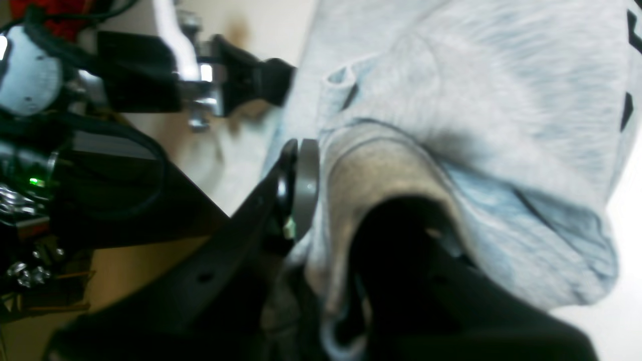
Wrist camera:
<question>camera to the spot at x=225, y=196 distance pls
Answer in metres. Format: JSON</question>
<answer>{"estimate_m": 0.348}</answer>
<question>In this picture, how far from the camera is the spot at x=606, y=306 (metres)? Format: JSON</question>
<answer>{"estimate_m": 0.136}</answer>
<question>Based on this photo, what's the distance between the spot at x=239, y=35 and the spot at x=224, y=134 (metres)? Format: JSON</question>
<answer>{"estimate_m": 0.125}</answer>
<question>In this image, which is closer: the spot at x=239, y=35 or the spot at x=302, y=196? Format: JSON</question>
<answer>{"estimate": "spot at x=302, y=196"}</answer>
